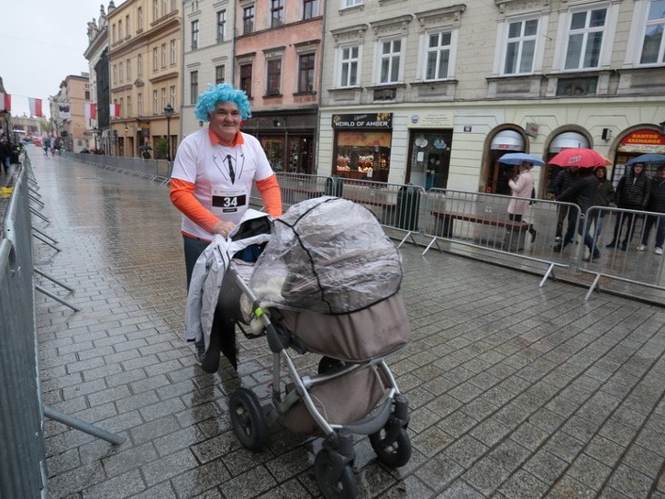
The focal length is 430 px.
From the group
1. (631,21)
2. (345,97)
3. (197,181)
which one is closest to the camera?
(197,181)

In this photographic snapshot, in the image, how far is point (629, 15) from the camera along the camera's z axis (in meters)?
12.3

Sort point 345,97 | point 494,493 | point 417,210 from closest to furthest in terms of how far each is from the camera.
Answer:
1. point 494,493
2. point 417,210
3. point 345,97

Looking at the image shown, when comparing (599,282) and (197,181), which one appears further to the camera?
(599,282)

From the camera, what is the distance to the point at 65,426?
2.74 meters

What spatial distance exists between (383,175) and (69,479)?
59.3ft

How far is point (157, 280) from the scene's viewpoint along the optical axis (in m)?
5.72

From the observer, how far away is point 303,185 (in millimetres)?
11495

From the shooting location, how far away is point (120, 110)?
4502 centimetres

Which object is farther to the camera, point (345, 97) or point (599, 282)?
point (345, 97)

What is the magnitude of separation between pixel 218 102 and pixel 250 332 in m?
1.55

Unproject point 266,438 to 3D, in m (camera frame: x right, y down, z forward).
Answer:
(-0.40, 1.14, 2.66)

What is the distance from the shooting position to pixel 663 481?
93.2 inches

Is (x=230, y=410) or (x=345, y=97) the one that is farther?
(x=345, y=97)

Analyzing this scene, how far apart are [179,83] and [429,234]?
29.9 meters

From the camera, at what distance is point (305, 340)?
2064 mm

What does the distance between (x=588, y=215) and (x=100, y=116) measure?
61163 millimetres

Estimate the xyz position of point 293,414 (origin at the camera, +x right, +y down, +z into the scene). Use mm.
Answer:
(-198, 856, 2277)

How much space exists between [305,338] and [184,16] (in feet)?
116

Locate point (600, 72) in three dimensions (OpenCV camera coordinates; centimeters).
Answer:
(819, -539, 1285)

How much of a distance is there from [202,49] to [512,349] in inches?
1239

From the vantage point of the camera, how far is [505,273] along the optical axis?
22.1 feet

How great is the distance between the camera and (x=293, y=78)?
2315 cm
